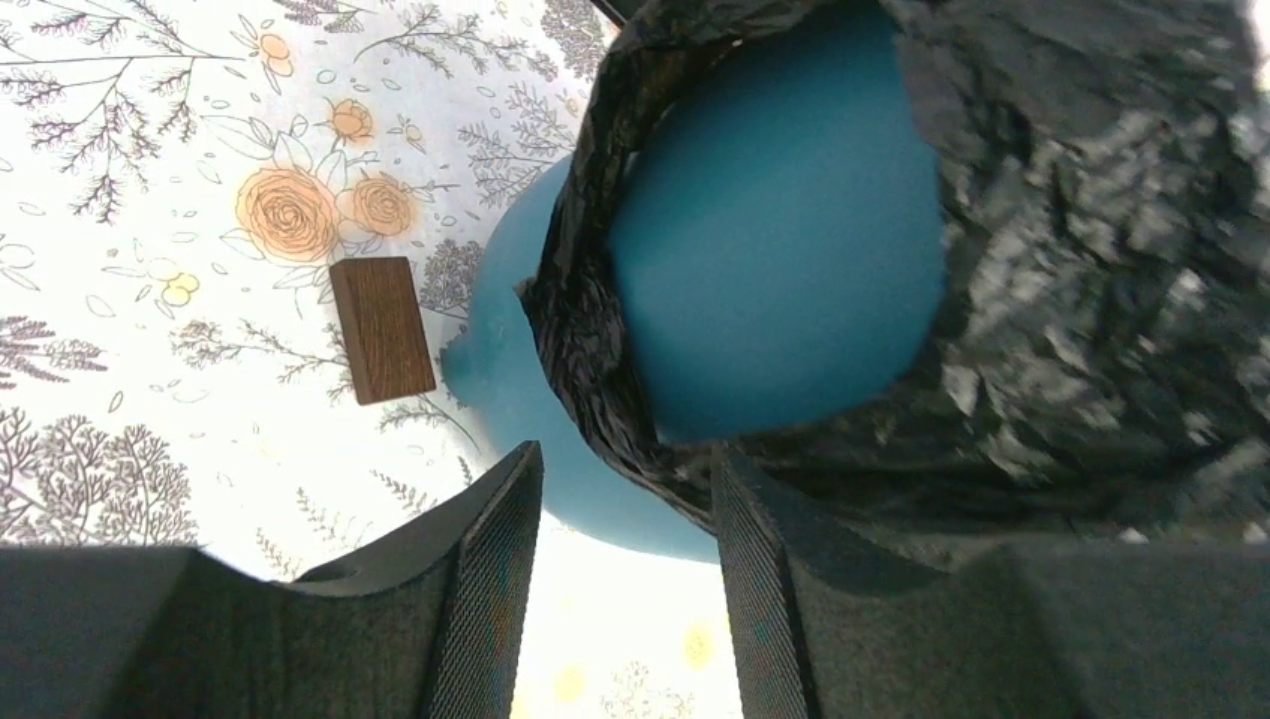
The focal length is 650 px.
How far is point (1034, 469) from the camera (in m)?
0.121
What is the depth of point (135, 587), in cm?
3.3
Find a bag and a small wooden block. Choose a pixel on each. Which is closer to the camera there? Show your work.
Bag: pixel (1073, 415), depth ≈ 11.2 cm
Small wooden block: pixel (376, 306), depth ≈ 26.4 cm
Depths: 11.2 < 26.4
Closer: bag
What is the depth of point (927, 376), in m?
0.118
